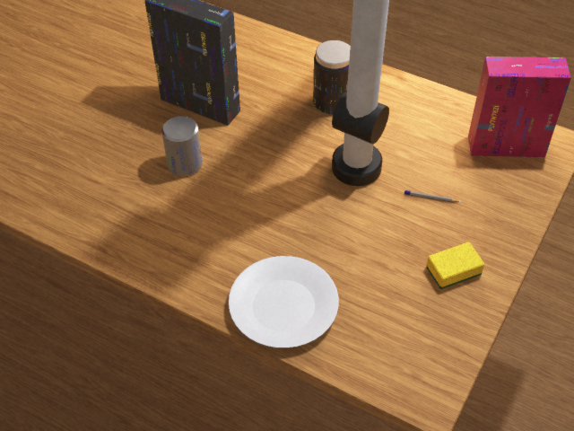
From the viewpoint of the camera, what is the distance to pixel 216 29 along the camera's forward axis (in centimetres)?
167.0

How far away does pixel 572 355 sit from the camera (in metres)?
2.49

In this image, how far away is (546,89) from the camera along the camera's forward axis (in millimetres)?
1653

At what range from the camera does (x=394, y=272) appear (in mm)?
1609

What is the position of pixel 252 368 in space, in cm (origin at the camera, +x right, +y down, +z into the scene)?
(-10.1, 44.8, 246.8)

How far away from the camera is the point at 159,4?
1.71 metres

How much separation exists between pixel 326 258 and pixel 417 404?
0.34 meters

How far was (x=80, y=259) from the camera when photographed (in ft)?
5.37

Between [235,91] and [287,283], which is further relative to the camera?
[235,91]

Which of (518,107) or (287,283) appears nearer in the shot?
(287,283)

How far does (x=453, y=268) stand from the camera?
61.78 inches

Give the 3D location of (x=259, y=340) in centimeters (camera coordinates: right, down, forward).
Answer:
(-4.8, 22.1, 149.0)

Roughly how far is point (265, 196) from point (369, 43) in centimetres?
40.6

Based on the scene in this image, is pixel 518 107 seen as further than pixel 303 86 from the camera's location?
No

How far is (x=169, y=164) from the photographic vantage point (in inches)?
69.15

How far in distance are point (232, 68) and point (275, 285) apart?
49.3 centimetres

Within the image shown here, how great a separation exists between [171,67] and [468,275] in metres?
0.77
